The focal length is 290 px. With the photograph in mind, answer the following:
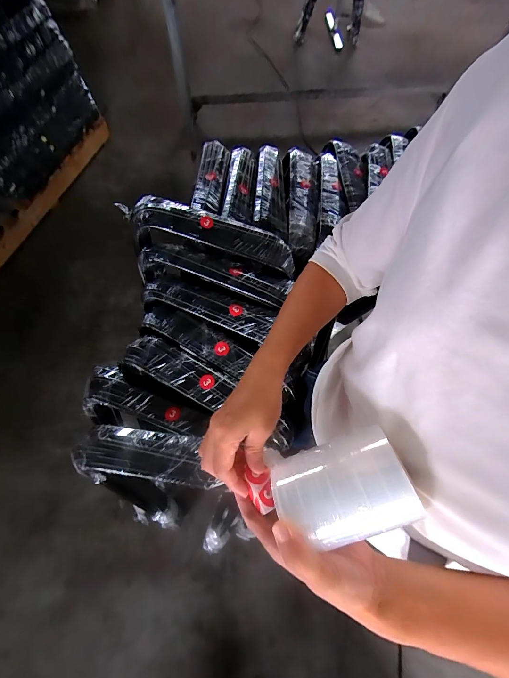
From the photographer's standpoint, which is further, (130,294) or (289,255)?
(130,294)

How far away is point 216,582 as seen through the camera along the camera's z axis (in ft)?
3.467

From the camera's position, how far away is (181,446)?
0.436m

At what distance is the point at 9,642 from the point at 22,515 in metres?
0.382

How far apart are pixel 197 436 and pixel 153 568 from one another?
37.29 inches

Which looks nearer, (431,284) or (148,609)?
(431,284)

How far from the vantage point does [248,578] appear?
3.531ft

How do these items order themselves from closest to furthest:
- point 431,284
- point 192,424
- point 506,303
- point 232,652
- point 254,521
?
1. point 506,303
2. point 431,284
3. point 254,521
4. point 192,424
5. point 232,652

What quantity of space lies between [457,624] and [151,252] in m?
0.619

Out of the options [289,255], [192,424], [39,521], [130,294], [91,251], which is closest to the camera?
[192,424]

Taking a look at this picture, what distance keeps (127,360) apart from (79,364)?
90.8 centimetres

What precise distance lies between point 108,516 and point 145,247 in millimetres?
1156

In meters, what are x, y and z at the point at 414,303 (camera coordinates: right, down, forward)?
(0.108, -0.024, 0.193)

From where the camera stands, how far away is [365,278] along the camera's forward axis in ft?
1.094

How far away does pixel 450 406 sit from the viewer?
186 millimetres

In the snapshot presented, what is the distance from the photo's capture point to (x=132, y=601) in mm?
1050

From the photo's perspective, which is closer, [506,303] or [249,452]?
[506,303]

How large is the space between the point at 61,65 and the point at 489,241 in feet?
6.907

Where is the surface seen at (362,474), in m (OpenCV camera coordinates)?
(0.086, 0.108, 0.233)

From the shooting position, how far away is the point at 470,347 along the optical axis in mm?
170

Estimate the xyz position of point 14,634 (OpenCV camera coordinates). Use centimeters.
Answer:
(-73.5, 90.4, 90.8)

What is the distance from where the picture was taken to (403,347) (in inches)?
8.02

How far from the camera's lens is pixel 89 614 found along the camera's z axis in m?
1.006
